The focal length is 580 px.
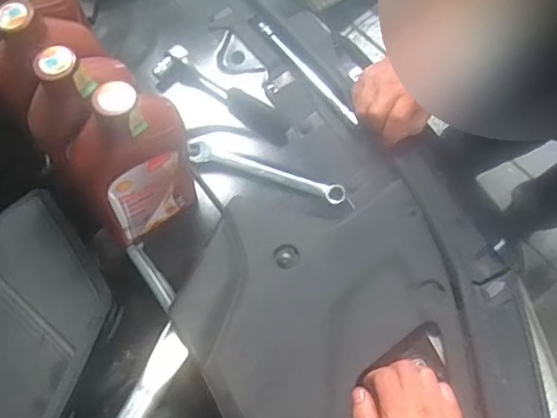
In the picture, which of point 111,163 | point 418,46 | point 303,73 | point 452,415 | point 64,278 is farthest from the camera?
point 418,46

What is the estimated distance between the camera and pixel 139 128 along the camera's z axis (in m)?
0.523

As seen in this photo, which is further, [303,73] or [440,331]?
[303,73]

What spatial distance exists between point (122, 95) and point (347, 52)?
423mm

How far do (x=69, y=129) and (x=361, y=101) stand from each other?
14.00 inches

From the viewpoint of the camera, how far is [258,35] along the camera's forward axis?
2.659 ft

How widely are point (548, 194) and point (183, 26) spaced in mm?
909

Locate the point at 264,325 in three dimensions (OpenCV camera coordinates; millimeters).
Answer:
(-15, 129, 640)

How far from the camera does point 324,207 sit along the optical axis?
0.702 metres

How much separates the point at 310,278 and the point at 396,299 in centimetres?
10.2

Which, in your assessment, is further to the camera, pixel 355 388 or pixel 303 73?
pixel 303 73

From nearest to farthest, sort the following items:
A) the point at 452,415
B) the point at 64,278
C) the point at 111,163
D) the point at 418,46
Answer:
the point at 111,163 → the point at 452,415 → the point at 64,278 → the point at 418,46

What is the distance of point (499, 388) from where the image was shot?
62.9 cm

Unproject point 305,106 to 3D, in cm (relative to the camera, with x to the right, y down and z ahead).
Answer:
(3.6, -13.6, 76.3)

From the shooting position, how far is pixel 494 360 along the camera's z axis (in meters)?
0.641

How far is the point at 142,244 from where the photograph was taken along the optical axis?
0.690 metres

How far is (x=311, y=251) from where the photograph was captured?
2.215 ft

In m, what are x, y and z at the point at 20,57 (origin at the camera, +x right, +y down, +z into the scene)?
(-0.251, -0.147, 0.561)

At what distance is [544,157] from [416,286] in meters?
1.093

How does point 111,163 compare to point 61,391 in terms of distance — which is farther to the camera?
point 61,391

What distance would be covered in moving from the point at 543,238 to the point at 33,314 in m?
1.352

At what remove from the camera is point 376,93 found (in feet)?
2.363

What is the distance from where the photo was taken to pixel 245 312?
2.111 ft
